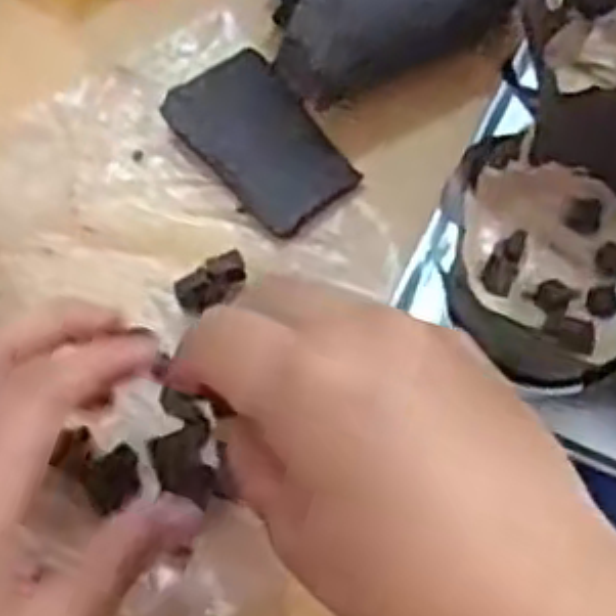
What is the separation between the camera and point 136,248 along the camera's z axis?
17.02 inches

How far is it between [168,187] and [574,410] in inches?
6.34

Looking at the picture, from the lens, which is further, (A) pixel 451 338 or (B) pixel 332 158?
(B) pixel 332 158

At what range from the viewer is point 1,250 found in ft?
1.398

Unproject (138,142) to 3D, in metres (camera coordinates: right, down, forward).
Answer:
(-0.061, -0.060, 0.448)

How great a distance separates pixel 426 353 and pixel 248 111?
0.183 metres

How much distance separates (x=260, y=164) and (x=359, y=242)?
0.047m

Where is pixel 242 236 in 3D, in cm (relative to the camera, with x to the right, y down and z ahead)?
(-2.3, -2.5, 43.4)

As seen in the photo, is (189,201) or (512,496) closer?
(512,496)

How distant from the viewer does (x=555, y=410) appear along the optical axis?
15.57 inches

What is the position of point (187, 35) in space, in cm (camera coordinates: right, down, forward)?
(-4.5, -10.1, 46.4)

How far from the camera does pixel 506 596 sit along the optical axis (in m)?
0.279

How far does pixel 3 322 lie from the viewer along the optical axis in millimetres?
341

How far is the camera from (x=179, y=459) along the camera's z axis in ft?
1.275

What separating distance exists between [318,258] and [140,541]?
0.416ft

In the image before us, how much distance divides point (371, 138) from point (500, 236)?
0.260 ft

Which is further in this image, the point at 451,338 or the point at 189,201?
the point at 189,201

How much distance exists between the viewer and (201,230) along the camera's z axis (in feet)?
1.426

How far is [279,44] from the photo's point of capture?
0.458 metres

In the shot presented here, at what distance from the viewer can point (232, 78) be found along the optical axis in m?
0.456

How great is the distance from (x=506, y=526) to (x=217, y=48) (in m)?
0.245
